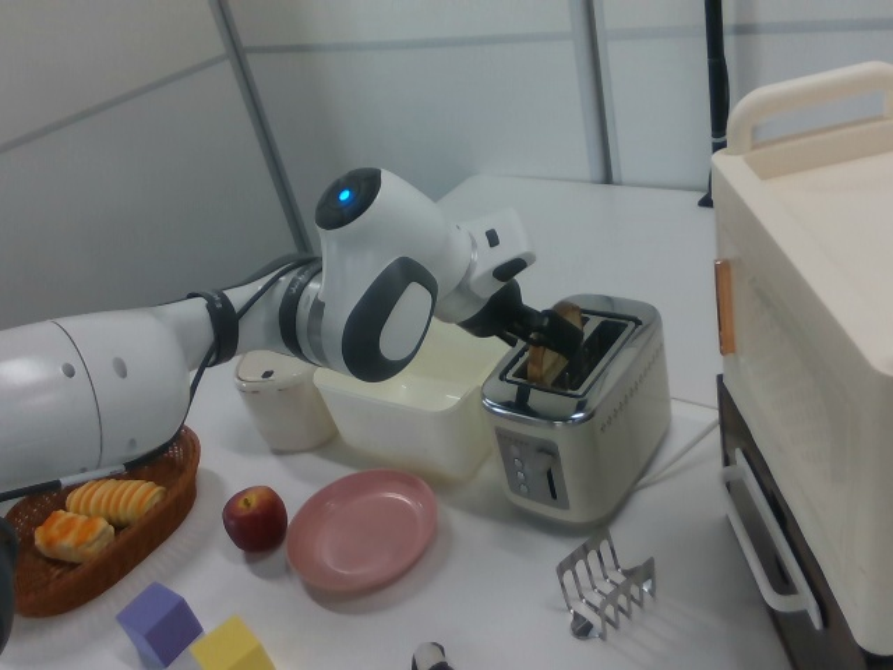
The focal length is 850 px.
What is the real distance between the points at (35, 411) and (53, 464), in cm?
4.0
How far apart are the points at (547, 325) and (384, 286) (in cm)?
21.1
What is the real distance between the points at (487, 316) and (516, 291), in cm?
4.5
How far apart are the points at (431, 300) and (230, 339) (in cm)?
18.1
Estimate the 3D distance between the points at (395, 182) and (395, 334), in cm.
12.9
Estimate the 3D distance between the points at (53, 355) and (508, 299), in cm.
44.0
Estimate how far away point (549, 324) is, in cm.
85.3
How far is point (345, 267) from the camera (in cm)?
71.0
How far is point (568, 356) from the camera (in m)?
0.920
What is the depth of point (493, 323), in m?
0.848
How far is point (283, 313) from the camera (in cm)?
76.0
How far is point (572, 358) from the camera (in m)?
0.927
